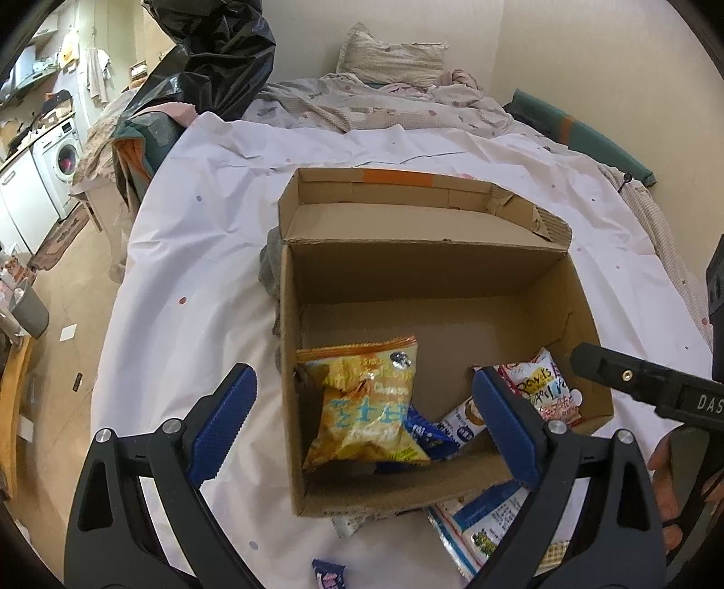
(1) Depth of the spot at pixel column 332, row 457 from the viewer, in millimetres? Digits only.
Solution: 151
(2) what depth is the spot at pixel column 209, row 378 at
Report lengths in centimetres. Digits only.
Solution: 24.6
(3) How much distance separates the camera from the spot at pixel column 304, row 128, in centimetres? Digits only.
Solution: 67.6
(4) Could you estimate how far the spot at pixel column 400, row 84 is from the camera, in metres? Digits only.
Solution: 1.153
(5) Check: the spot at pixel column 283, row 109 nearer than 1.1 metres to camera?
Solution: Yes.
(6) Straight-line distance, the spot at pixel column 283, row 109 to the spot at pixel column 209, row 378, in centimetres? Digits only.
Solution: 82.7
